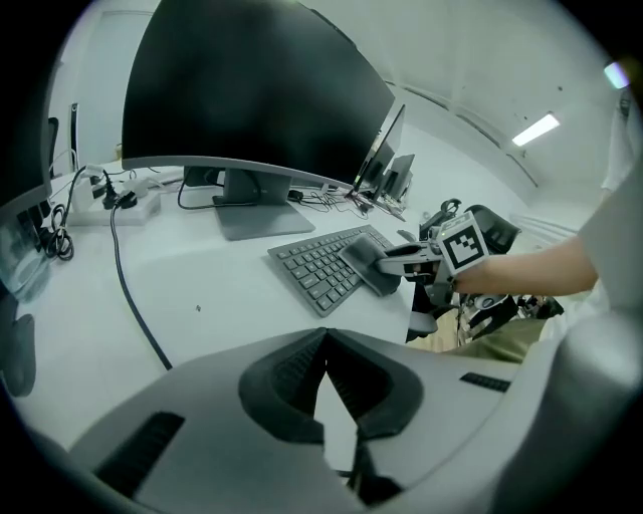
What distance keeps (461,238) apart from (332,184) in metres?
0.337

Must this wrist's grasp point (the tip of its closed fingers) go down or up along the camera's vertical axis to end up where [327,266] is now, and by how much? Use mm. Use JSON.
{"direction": "up", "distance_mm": 35}

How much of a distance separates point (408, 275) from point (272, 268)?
233mm

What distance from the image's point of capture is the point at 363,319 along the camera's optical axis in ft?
0.727

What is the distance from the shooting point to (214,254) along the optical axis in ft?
0.675

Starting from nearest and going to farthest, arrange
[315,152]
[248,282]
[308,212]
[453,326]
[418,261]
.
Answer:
[248,282] → [418,261] → [315,152] → [308,212] → [453,326]

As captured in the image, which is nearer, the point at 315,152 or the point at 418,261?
the point at 418,261

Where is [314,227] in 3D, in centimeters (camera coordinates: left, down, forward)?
(2.4, -7.3, 38.2)

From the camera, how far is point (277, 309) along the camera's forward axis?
184mm

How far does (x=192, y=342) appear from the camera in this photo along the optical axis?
0.365 feet

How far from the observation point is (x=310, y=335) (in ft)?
0.311

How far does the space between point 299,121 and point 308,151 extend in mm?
66

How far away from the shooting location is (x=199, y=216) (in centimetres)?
25.2

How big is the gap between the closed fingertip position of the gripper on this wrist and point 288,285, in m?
0.126

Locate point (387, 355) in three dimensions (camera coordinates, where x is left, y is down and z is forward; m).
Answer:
(-0.032, 0.050, 0.065)

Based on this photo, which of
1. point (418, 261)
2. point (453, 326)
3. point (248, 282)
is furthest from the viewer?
point (453, 326)

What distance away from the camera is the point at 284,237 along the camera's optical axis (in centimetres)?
31.5

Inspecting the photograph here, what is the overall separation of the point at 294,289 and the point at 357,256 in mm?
141

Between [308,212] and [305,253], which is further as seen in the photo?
[308,212]

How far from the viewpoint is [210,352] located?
0.114m

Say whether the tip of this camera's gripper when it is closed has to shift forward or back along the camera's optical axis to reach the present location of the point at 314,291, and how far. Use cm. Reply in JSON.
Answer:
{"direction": "forward", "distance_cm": 9.9}

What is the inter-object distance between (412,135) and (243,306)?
4.294m

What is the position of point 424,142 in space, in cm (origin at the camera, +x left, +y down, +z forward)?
(-224.2, -255.5, 255.4)

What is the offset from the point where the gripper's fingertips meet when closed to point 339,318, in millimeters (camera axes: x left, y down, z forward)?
(-13, 37, 97)

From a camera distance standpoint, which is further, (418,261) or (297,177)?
(297,177)

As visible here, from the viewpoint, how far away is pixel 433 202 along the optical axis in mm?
2876
